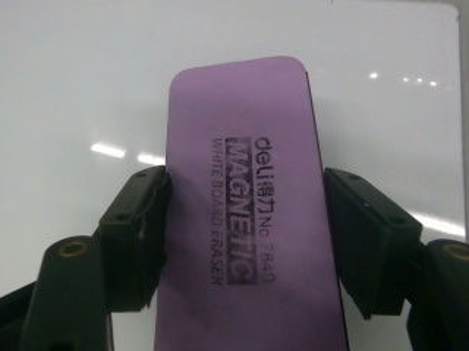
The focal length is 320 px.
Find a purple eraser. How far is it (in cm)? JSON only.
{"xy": [249, 290], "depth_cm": 7.8}
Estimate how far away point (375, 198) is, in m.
0.075
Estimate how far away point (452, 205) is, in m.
0.128
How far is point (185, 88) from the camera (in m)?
0.102
